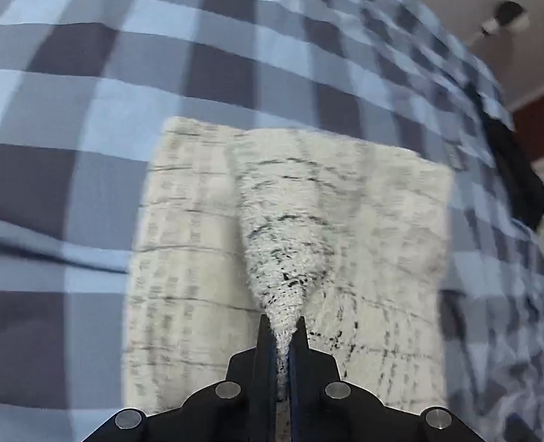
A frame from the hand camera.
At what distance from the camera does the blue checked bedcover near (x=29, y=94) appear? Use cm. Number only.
20.0
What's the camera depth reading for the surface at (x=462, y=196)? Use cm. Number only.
48.9
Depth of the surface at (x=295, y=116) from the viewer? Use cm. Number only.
33.8
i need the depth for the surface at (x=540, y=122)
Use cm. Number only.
191.6
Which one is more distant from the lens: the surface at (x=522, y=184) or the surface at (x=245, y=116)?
surface at (x=522, y=184)
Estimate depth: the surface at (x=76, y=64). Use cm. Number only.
22.9
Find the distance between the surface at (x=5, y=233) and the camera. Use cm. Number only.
16.0
